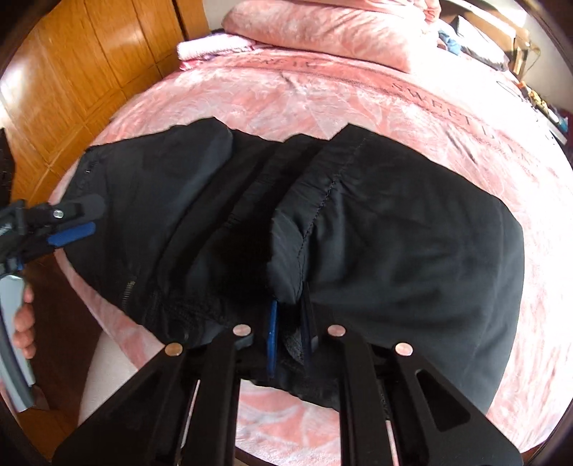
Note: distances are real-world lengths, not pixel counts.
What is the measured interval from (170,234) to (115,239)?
7.8cm

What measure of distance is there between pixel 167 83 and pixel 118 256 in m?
0.633

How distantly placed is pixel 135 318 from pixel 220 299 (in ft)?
0.309

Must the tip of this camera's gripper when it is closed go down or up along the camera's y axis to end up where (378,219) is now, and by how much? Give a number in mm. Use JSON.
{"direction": "up", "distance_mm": 47}

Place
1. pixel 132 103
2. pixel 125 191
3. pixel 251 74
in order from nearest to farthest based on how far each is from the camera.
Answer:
pixel 125 191 → pixel 251 74 → pixel 132 103

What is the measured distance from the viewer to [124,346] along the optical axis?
162 mm

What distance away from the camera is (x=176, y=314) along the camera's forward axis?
0.143 meters

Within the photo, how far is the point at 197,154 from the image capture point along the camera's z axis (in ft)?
0.687

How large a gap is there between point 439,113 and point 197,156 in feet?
1.332

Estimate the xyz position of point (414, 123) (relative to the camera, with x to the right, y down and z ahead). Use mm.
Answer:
(198, -173, 268)

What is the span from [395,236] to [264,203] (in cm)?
10.0

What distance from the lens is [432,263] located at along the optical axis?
0.131 m

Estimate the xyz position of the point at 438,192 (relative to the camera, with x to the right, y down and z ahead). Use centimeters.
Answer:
(12.9, -3.6, 15.3)

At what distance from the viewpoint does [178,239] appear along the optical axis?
0.169m

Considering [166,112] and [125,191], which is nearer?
[125,191]

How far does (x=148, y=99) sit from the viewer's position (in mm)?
453

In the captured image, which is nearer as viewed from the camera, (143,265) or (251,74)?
(143,265)

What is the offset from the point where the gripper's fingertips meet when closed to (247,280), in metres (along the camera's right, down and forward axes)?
(-0.028, -0.007, 0.012)

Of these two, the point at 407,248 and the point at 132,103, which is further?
the point at 132,103

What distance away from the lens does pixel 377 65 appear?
0.392 m

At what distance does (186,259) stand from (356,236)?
0.128 meters

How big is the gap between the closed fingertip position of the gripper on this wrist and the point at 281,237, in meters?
0.036

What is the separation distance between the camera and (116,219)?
18.7 cm

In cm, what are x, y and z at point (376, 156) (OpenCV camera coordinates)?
(7.6, -6.8, 16.8)

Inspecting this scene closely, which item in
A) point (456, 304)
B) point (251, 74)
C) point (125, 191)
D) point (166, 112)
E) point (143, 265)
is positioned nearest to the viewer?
point (456, 304)

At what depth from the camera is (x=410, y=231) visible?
0.143m

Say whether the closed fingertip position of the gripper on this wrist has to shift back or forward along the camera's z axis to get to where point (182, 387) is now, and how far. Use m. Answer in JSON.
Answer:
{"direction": "back", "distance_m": 0.075}
